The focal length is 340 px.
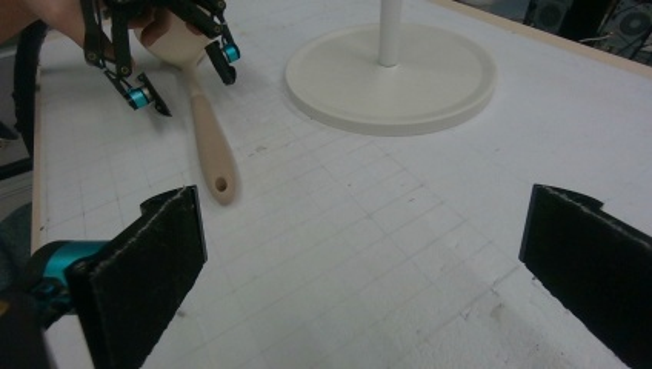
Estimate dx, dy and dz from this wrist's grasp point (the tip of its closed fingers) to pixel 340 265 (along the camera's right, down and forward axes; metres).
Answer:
(0.000, 0.041, 0.083)

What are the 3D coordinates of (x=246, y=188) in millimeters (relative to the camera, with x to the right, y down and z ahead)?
(-58, 3, 245)

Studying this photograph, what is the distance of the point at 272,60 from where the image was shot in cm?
38.6

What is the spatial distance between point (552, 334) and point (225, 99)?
0.315m

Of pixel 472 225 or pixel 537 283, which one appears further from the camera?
pixel 472 225

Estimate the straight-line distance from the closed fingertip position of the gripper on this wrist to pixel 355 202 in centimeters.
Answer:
11.7

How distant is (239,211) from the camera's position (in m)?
0.230

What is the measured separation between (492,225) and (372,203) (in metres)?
0.076

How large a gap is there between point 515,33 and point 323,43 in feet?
0.760

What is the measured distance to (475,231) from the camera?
0.206 metres

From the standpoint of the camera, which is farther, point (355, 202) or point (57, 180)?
point (57, 180)

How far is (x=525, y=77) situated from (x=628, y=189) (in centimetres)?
15.1

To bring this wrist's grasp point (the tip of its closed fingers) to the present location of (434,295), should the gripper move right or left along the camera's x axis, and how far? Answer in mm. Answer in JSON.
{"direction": "right", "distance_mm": 50}

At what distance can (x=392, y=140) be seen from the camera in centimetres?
27.3

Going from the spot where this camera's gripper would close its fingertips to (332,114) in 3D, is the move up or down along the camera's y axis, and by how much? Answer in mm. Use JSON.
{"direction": "up", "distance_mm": 66}

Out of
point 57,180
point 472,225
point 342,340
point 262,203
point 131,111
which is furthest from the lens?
point 131,111

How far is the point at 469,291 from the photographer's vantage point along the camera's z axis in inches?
7.06

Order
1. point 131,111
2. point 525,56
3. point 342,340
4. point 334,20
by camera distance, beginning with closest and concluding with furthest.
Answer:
point 342,340, point 131,111, point 525,56, point 334,20

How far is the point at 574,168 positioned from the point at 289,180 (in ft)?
0.672

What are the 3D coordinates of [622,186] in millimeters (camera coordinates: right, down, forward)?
(199, 2, 223)

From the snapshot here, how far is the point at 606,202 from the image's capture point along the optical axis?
21.5cm

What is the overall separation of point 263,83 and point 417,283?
0.257 meters

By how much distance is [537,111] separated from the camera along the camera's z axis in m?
0.287

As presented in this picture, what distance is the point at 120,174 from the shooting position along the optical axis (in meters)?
0.265

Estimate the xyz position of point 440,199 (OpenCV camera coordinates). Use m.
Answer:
(0.078, 0.010, 0.226)

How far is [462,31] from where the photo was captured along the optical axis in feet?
1.345

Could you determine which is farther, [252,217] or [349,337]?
[252,217]
